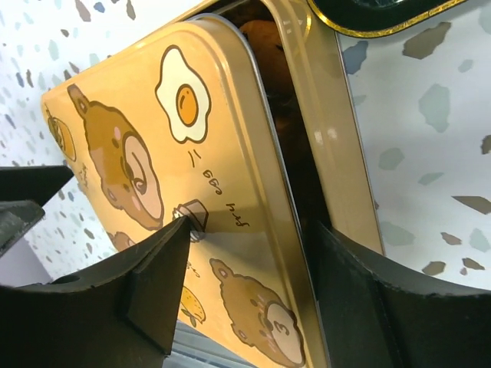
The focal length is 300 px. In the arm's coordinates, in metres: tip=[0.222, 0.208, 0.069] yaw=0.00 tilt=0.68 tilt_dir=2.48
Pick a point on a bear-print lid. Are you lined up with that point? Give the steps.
Bear-print lid: at (163, 128)
Where the gripper would land if lowered straight down: (248, 225)
Gap right in the picture ≈ -0.028 m
Gap up in the picture ≈ 0.049 m
Picture right, in the arm's axes = (cos(yaw), sin(yaw)) = (cos(0.00), sin(0.00)) = (1.000, 0.000)
Picture up, in the arm's axes = (-sin(yaw), cos(yaw)) = (0.000, 1.000)
Move = gap right * picture right + gap up * picture up = -0.028 * (1.000, 0.000) + 0.049 * (0.000, 1.000) = (-0.028, 0.049) m
Target = tip + move = (0.222, 0.208) + (-0.028, 0.049) = (0.194, 0.257) m
Distance to move = sqrt((-0.028)^2 + 0.049^2) = 0.056 m
Lined up (within 0.02 m)? 0.056 >= 0.02, so no
